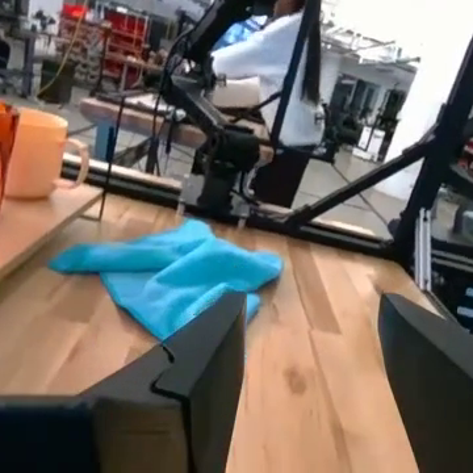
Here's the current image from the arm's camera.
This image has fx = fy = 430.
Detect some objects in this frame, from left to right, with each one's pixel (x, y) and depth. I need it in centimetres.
peach mug: [41, 137]; 47.3 cm
blue cloth: [163, 280]; 46.2 cm

